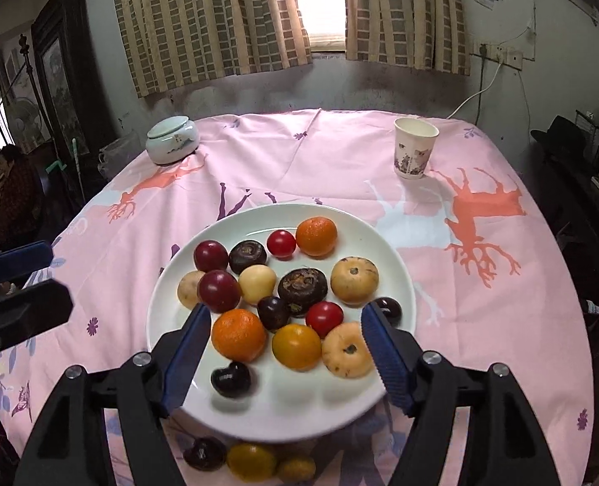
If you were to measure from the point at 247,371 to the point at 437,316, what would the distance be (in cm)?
18.1

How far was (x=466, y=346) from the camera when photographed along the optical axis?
0.619ft

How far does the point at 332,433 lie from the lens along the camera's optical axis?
16.5 centimetres

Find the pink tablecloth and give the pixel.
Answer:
(333, 164)

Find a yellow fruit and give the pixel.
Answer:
[251,462]

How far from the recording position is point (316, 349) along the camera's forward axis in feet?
0.61

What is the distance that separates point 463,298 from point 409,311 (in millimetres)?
81

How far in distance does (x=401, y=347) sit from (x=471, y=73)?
3.775 ft

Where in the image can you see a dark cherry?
(204,453)

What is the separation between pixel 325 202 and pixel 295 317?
7.05 inches

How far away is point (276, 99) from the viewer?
103.3 cm

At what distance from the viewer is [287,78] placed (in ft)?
3.11

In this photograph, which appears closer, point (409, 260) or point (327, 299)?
point (327, 299)

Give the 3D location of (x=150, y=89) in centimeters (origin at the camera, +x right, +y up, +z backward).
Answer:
(-75.8, 79.3, -99.5)

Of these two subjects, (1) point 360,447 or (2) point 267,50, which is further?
(2) point 267,50

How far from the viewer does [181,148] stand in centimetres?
51.4

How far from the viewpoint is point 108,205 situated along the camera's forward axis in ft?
1.44

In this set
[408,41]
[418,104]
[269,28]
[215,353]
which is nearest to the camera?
[215,353]

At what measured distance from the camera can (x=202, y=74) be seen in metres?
0.95

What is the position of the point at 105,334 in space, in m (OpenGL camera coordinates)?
(-0.237, -0.115, -0.238)
